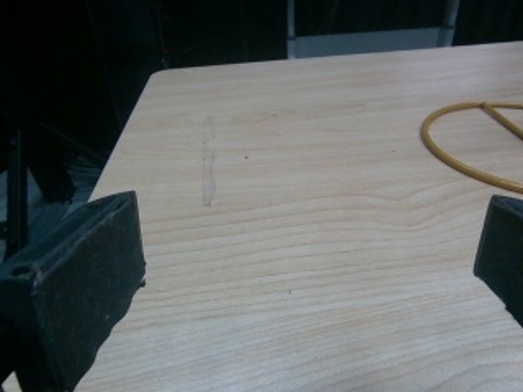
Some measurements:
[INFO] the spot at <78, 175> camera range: 53.0 inches.
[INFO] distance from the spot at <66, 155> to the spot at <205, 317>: 53.6 inches.
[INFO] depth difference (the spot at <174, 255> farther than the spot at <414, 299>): 1.5 inches.
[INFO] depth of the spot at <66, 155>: 52.0 inches.
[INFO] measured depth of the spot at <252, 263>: 7.4 inches.
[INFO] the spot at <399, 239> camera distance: 7.7 inches.
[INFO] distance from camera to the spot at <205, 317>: 6.4 inches.
